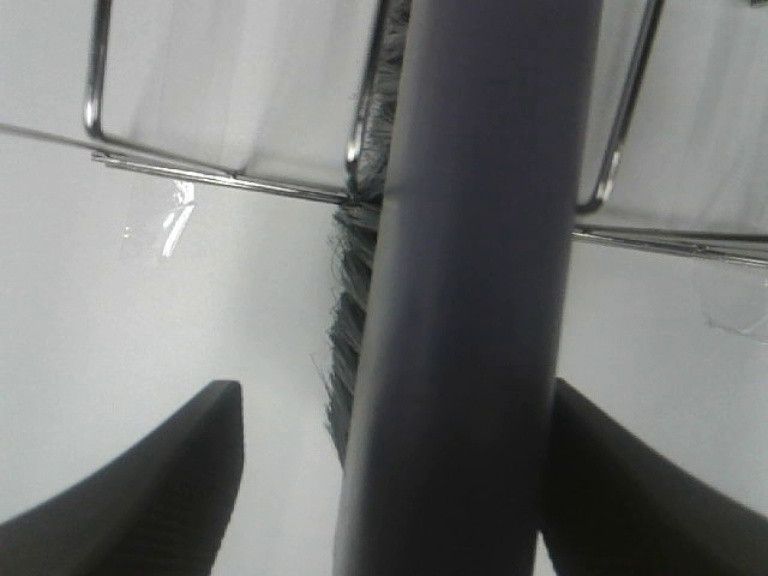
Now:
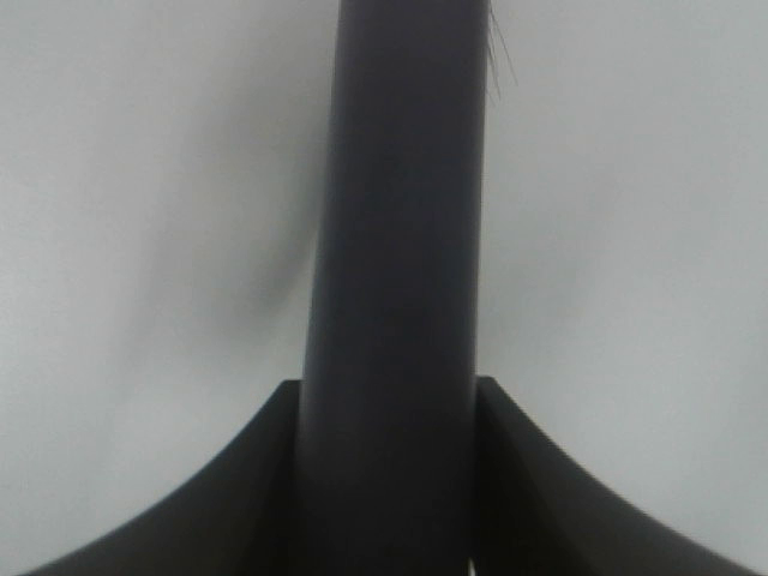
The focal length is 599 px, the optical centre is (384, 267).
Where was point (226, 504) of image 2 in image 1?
on the gripper
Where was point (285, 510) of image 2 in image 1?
on the gripper
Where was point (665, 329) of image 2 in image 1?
out of view
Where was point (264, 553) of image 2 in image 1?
on the gripper
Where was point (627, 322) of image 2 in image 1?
out of view
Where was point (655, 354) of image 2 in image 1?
out of view
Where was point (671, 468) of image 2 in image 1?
out of view
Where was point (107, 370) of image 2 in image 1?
out of view
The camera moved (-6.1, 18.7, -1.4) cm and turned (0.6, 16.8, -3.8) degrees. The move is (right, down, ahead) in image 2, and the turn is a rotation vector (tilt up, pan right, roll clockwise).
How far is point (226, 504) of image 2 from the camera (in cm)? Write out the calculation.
In image 1: it moves with the camera, so can't triangulate
Depth ≈ 7.4 cm
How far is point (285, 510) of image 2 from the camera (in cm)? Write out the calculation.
In image 1: it moves with the camera, so can't triangulate
Depth ≈ 9.4 cm
